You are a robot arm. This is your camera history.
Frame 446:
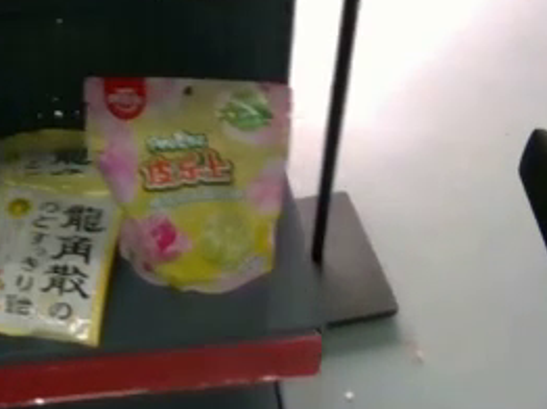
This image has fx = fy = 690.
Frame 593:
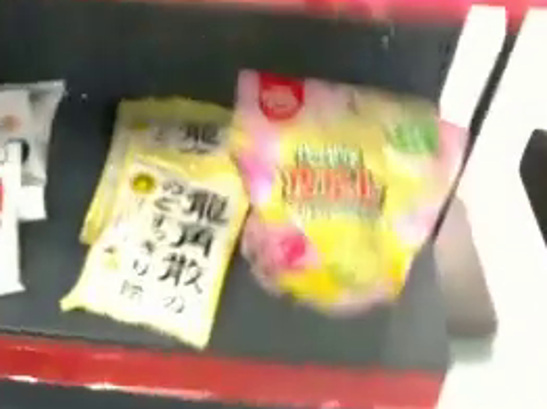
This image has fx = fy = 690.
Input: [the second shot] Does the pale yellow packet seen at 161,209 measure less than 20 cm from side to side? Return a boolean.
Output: True
